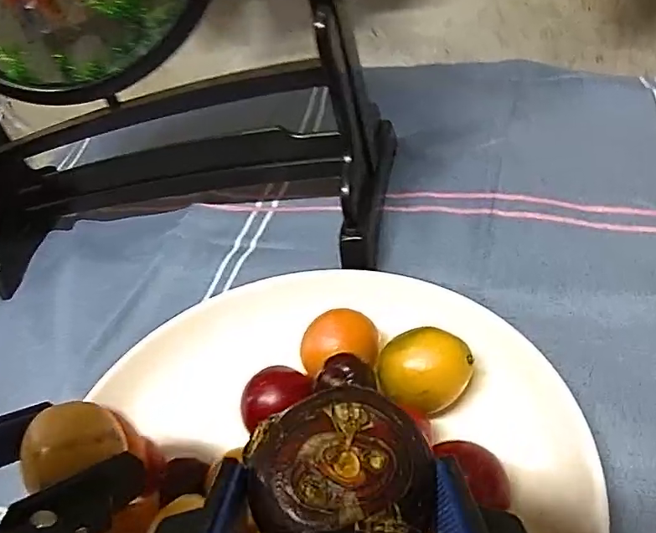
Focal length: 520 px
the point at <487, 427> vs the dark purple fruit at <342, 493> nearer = The dark purple fruit at <342, 493>.
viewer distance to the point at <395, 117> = 418 mm.
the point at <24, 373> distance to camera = 321 mm.
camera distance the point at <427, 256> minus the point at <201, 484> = 93 mm.
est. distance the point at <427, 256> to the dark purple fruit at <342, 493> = 211 mm.
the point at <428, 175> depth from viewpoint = 350 mm.
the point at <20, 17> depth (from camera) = 293 mm.
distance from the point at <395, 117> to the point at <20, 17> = 309 mm.
